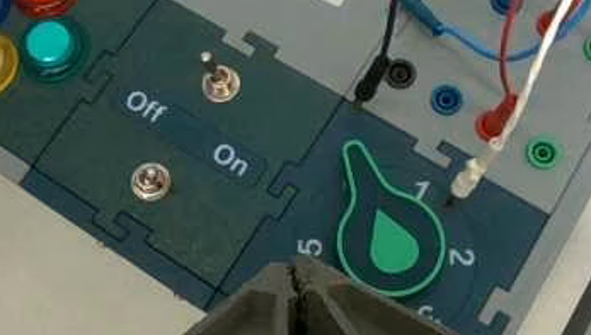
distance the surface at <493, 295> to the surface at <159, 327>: 18 cm
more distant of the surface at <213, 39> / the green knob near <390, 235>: the surface at <213, 39>
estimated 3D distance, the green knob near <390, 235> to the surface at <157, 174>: 10 cm
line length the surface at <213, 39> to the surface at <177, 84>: 3 cm
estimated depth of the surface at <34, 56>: 32 cm
